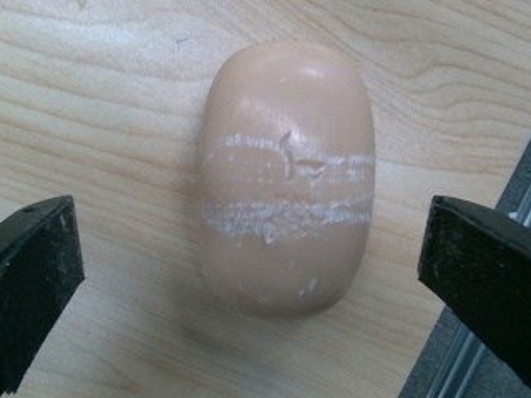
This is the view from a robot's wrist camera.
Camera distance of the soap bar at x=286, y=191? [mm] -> Its depth is about 107 mm.
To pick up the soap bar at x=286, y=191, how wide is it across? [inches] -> Just about 2.2 in.
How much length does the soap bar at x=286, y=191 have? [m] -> 0.086 m, roughly.
